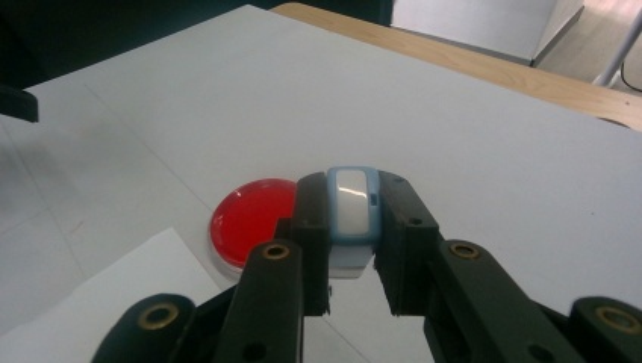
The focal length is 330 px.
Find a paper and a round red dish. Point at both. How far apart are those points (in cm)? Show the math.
Paper: at (159, 268), depth ≈ 22.3 cm
Round red dish: at (259, 203), depth ≈ 23.9 cm
Difference in the image plane ≈ 7.8 cm
Depth difference = 23.9 − 22.3 = 1.6 cm
Straight-line distance = √(difference in the image plane² + depth difference²) = √(7.8² + 1.6²) = 8.0 cm
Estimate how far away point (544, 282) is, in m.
0.197
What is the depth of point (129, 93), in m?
0.390
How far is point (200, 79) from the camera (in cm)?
39.9
